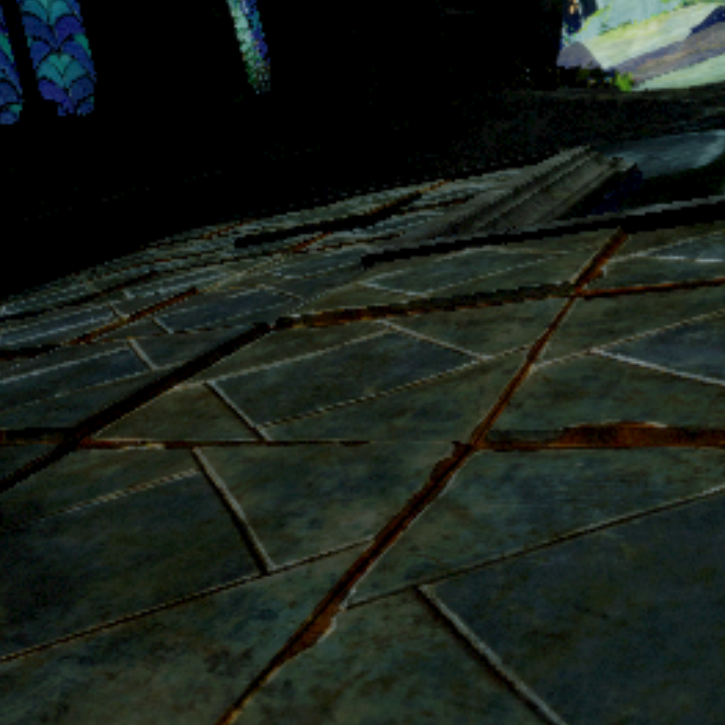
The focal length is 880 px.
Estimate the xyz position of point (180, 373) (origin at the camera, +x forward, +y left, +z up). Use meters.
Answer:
(2.08, 0.43, -0.02)

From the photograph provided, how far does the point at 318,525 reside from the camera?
3.93 ft

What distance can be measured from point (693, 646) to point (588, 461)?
44 centimetres

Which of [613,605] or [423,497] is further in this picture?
[423,497]

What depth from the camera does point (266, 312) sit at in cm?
271

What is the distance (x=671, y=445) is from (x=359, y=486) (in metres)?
0.40

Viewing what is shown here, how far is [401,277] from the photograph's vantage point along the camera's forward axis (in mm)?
2664

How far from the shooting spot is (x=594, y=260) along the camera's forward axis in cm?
233

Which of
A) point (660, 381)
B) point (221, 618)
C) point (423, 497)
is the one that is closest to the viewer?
point (221, 618)

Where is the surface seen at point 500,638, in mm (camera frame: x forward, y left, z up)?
(896, -112, -234)

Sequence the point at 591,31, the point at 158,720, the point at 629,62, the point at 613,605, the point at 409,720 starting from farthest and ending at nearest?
the point at 591,31
the point at 629,62
the point at 613,605
the point at 158,720
the point at 409,720

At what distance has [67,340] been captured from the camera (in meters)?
2.85

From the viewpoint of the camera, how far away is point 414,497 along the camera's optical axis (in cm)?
123

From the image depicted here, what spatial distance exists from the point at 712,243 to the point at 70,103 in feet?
62.9

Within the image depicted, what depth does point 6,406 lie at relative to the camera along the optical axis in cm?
206

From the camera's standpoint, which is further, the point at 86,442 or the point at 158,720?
the point at 86,442

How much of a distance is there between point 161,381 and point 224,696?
1.21 meters

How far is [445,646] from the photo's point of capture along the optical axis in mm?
896

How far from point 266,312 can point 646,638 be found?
1952mm

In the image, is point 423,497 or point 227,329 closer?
point 423,497

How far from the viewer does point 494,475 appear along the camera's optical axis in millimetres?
1281

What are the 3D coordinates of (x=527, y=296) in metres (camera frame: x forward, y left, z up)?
(2.15, -0.37, 0.17)

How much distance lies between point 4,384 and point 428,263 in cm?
132
